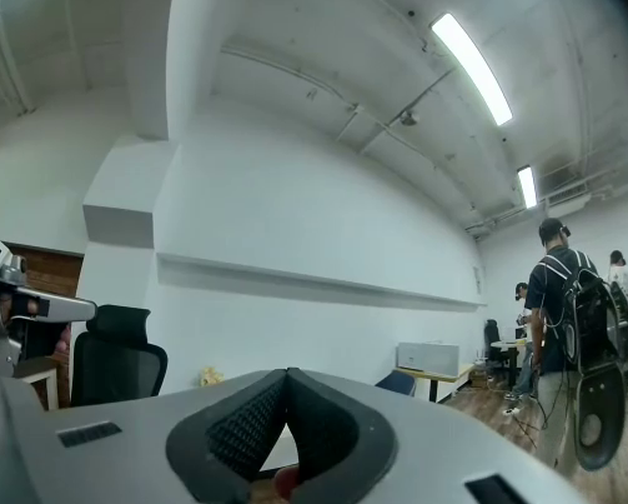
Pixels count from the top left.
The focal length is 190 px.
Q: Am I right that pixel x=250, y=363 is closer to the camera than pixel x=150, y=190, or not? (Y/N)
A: N
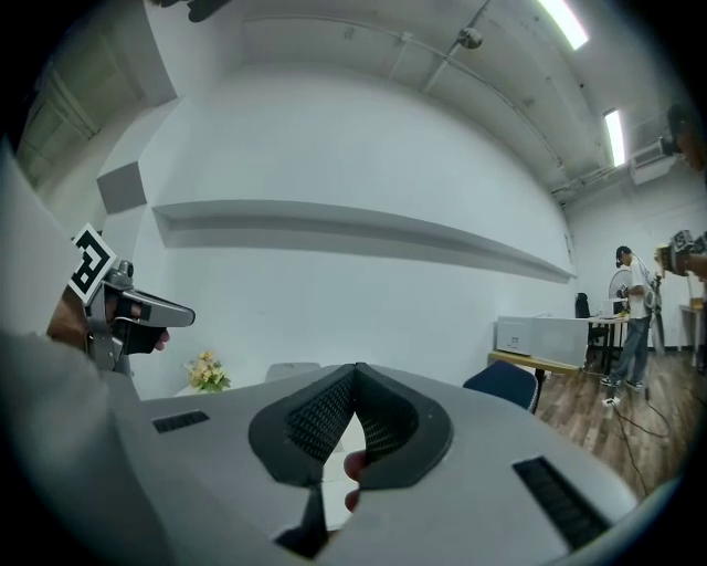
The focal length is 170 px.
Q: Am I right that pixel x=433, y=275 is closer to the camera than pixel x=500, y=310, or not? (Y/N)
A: Y
